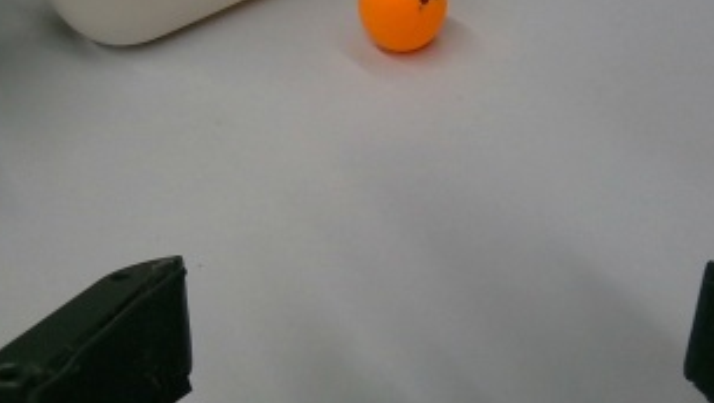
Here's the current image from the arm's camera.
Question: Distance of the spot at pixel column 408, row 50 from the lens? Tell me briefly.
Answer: Somewhere near 238 mm.

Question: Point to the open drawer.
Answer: I can't see the open drawer here.

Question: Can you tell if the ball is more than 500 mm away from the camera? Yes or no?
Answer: no

